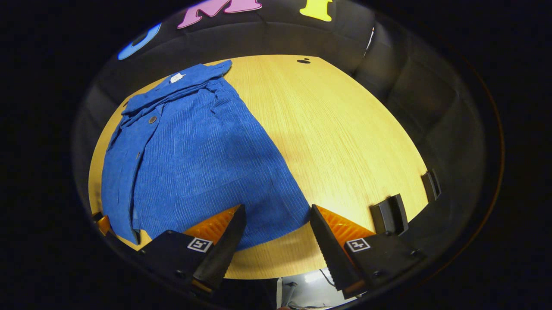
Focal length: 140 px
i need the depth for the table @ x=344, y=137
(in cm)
~20.9 centimeters
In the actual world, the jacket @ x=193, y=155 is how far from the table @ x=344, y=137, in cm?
~24.1 centimeters
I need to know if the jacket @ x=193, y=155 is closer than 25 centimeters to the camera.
Yes
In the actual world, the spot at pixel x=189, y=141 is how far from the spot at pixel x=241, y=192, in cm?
~13.1 centimeters
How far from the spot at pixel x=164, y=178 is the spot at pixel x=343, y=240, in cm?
~22.9 centimeters
